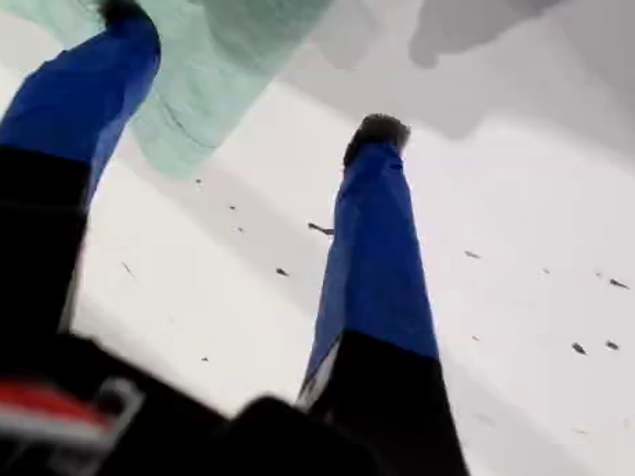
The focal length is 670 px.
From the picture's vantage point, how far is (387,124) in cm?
17.8

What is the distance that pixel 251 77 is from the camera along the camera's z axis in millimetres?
201

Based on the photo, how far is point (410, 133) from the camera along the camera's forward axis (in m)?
0.175

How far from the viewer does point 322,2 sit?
0.163 metres

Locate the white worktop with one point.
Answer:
(570, 284)

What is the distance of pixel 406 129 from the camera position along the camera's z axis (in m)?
0.174
